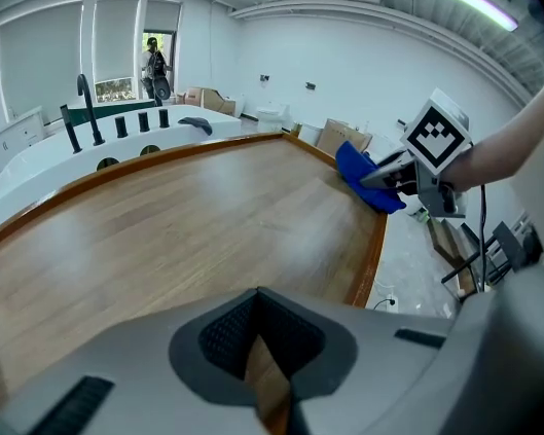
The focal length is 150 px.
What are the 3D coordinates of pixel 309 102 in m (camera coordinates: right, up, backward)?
(0.761, 2.226, -2.587)

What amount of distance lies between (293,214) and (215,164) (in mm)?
139

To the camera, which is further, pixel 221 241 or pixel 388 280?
pixel 388 280

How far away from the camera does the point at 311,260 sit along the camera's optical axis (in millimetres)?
155

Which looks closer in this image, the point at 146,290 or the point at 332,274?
the point at 146,290

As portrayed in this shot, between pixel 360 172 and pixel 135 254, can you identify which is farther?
pixel 360 172

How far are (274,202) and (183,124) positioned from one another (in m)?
0.760

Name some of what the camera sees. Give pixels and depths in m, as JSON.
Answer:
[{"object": "cloth", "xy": [352, 166], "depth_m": 0.268}]

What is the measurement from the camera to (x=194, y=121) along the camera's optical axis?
657 millimetres

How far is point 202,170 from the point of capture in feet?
0.660

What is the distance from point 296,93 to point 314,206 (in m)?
3.446

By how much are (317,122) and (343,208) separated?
3175 mm

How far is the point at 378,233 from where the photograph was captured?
0.217 m

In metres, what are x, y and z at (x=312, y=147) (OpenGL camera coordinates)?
(0.098, 0.166, -0.349)

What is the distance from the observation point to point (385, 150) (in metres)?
2.052

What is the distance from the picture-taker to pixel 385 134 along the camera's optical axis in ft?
7.225

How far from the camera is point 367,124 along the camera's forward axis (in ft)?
7.492

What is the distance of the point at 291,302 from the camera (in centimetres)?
8.4
